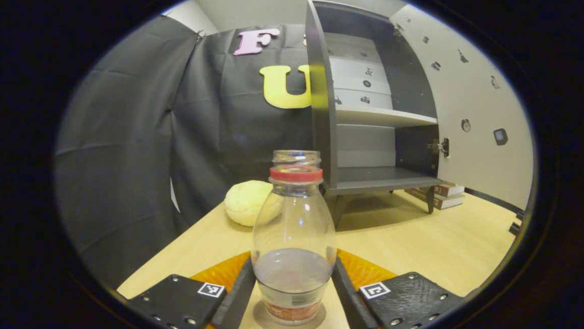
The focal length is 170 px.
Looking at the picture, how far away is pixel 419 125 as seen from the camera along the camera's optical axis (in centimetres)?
43.9

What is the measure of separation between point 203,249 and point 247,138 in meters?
0.579

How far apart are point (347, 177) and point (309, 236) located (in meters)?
0.407

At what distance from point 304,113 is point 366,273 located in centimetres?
76.3

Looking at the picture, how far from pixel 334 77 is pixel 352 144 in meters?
0.339

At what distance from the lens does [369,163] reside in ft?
2.042

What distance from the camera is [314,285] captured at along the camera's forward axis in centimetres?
8.2

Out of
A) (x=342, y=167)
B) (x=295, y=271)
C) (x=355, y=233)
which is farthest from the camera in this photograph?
(x=342, y=167)

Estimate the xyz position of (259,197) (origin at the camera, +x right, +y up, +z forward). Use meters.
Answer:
(-0.089, -0.104, 0.434)

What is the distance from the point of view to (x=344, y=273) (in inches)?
3.24

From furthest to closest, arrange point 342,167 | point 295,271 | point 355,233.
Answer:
point 342,167
point 355,233
point 295,271

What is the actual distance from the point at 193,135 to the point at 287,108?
50.9 cm

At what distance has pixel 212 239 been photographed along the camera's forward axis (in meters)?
0.367

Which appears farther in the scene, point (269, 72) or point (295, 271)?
point (269, 72)

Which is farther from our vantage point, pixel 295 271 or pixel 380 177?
pixel 380 177

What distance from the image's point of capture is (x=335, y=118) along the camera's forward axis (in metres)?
0.354

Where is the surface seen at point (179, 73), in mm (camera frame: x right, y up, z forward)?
(-669, 641, 651)

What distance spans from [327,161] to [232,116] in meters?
0.570

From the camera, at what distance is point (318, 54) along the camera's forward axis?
37.6cm

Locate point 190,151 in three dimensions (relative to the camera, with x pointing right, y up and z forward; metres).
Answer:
(-0.527, 0.086, 0.722)

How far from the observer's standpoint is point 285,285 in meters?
0.080

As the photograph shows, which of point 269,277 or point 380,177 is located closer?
point 269,277

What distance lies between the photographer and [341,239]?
1.203 ft
